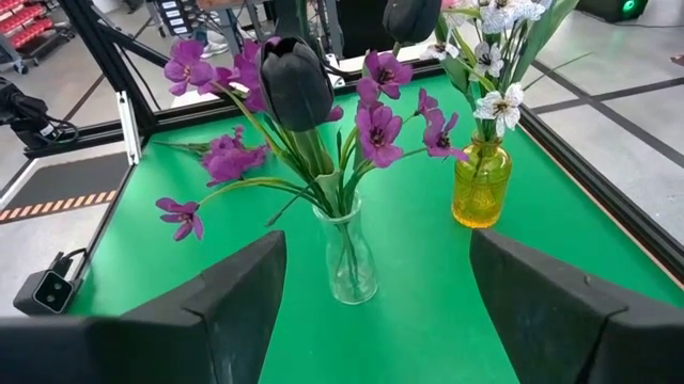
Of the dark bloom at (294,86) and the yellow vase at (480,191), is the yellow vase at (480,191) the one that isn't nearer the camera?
Yes

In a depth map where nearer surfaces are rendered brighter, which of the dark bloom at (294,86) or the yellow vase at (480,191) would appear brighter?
The dark bloom

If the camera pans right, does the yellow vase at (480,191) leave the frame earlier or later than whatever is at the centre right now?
Later

